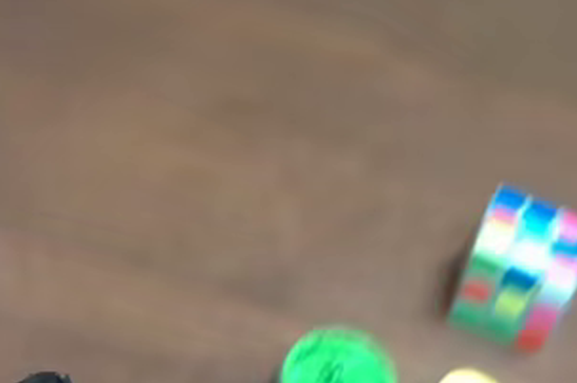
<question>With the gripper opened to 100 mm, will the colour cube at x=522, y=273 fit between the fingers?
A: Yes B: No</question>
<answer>A: Yes</answer>
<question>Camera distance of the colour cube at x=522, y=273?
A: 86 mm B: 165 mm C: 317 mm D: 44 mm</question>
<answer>C: 317 mm</answer>
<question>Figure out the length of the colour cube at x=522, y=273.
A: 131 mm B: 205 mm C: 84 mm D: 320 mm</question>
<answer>C: 84 mm</answer>
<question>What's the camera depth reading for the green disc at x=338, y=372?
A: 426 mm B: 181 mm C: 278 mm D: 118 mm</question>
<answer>C: 278 mm</answer>
